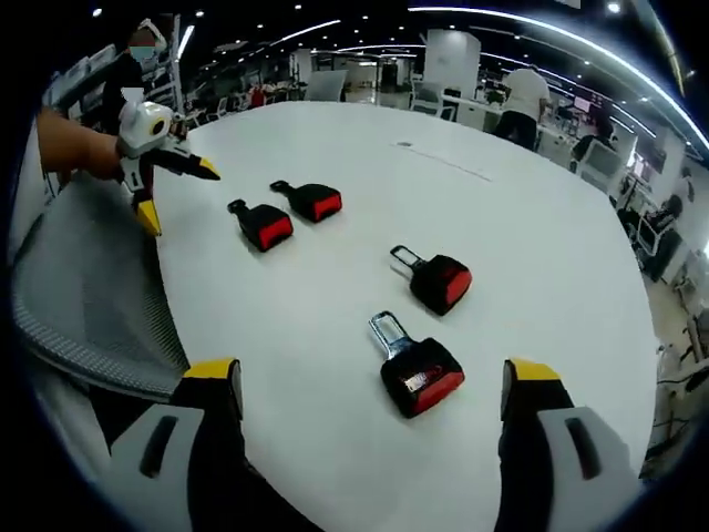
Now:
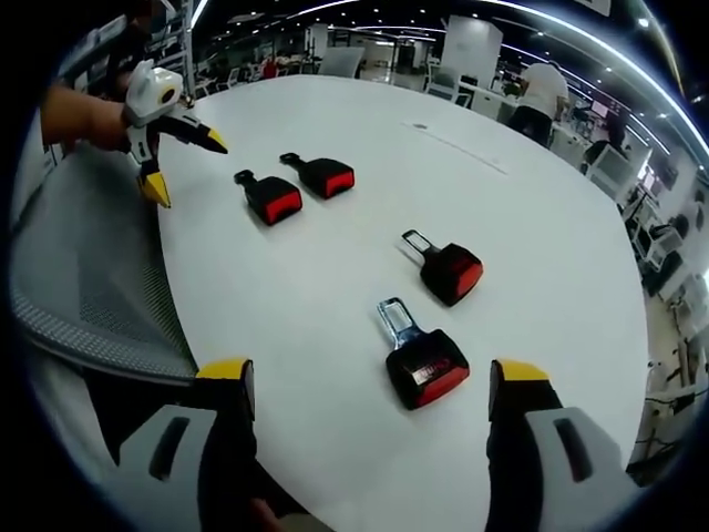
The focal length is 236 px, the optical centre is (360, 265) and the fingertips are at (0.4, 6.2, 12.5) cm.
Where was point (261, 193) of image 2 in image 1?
[254, 221]
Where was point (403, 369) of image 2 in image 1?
[397, 378]
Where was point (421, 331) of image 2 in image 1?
[413, 341]
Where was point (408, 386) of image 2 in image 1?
[403, 394]
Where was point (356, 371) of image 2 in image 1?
[350, 384]
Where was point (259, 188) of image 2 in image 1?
[252, 217]
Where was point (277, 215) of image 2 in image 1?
[270, 241]
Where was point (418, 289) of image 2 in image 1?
[408, 301]
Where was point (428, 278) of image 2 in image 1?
[417, 290]
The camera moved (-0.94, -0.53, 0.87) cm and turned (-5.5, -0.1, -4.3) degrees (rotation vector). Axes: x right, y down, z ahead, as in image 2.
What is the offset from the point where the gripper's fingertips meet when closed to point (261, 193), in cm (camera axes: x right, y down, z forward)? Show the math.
Same point in image 1: (254, 221)
Lens distortion: small
Without the rotation = (254, 221) rotated by (5.5, 0.1, 4.3) degrees = (256, 189)
Disparity in x = 256 − 261 = -5 px, too small to triangulate
Depth ≈ 24.6 cm
Right of the camera ≈ -11.4 cm
Down from the camera ≈ -8.3 cm
From the fingertips = (right, down, depth) − fingertips = (-11.4, -8.3, 24.6) − (0.4, 6.2, 12.5) = (-11.8, -14.5, 12.1) cm
Between the fingers? no
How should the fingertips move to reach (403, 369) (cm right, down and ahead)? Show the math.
Same point in image 1: (397, 378)
Lens distortion: too large to triangulate
Depth ≈ 14.5 cm
Right of the camera ≈ 2.9 cm
Down from the camera ≈ 7.0 cm
From the fingertips = (right, down, depth) − fingertips = (2.9, 7.0, 14.5) − (0.4, 6.2, 12.5) = (2.5, 0.8, 2.0) cm
Between the fingers? no
